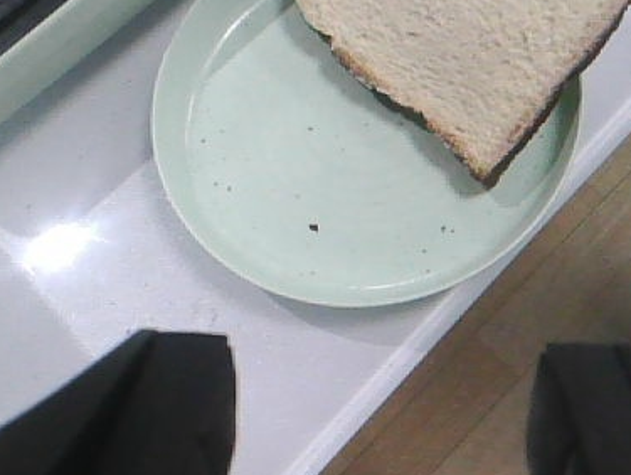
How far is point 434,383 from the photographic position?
1.049m

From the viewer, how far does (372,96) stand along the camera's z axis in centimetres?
37.2

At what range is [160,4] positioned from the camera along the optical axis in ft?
1.341

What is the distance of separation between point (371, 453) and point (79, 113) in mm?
740

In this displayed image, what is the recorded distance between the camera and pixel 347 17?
0.369 meters

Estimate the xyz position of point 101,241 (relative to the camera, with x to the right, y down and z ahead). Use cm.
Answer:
(-9.4, 0.2, 37.7)

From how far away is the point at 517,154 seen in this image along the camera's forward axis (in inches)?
13.30

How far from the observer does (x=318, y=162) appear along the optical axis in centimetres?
36.5

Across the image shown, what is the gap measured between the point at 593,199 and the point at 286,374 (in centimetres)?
82.7

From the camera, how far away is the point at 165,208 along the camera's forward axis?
37.7 cm

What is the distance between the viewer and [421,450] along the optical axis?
1.030 m

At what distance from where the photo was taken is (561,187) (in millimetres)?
322

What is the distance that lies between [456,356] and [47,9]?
2.634 feet

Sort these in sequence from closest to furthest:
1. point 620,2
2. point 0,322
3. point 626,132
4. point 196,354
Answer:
point 196,354, point 620,2, point 626,132, point 0,322

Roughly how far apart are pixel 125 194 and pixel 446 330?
0.513ft

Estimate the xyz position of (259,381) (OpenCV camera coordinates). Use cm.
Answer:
(-2.2, 5.9, 34.6)

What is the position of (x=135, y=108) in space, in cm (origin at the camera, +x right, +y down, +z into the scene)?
(-8.3, -6.0, 39.4)

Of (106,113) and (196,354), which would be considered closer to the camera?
(196,354)

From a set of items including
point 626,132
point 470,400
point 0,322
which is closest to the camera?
point 626,132

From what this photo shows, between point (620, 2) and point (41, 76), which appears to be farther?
point (41, 76)

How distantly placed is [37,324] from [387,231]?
0.508 ft

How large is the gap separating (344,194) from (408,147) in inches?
1.38

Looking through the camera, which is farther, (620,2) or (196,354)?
(620,2)
